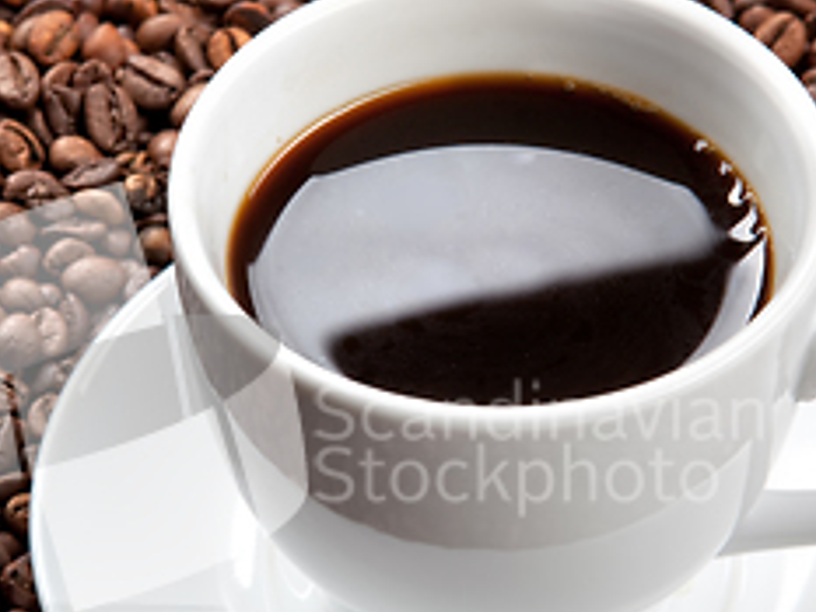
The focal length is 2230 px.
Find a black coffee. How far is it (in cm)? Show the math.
Position in the image: (502, 243)
Edge pixels: (236, 243), (761, 243)
Size in pixels = 761 - 236 = 525 px
Actual size ≈ 7.5 cm
Depth = focal length * actual size / size in pixels = 2230 * 7.5 / 525 = 31.9 cm
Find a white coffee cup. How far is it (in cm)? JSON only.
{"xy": [576, 473], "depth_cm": 28.1}
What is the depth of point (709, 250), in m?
0.315
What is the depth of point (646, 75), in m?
0.324
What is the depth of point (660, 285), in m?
0.312
